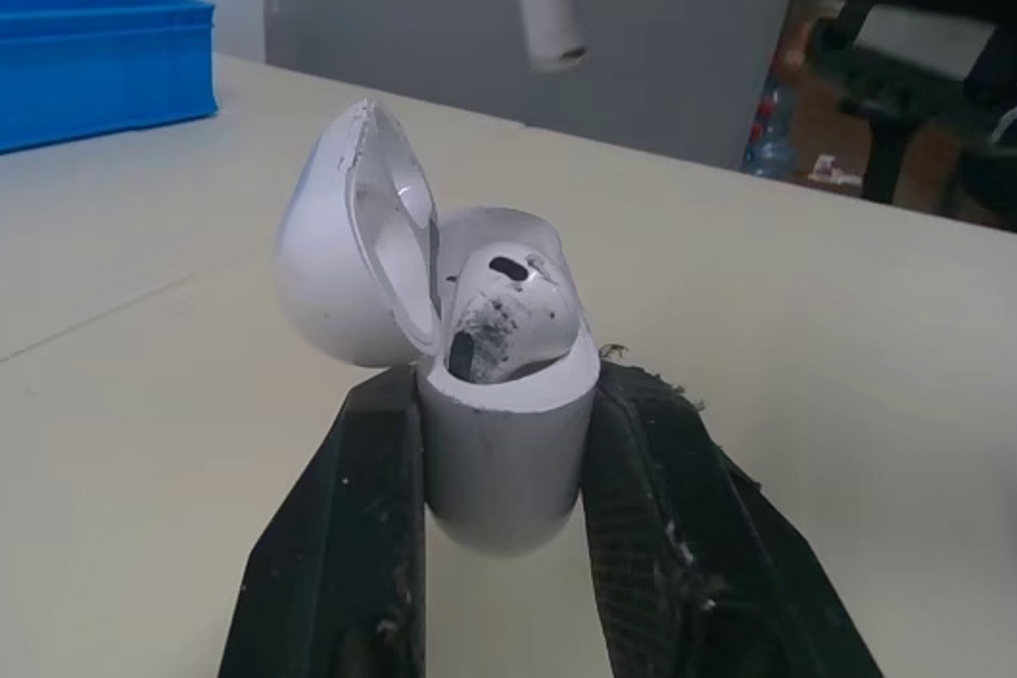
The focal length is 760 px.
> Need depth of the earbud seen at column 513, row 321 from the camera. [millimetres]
78
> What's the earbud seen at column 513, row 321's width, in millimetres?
14
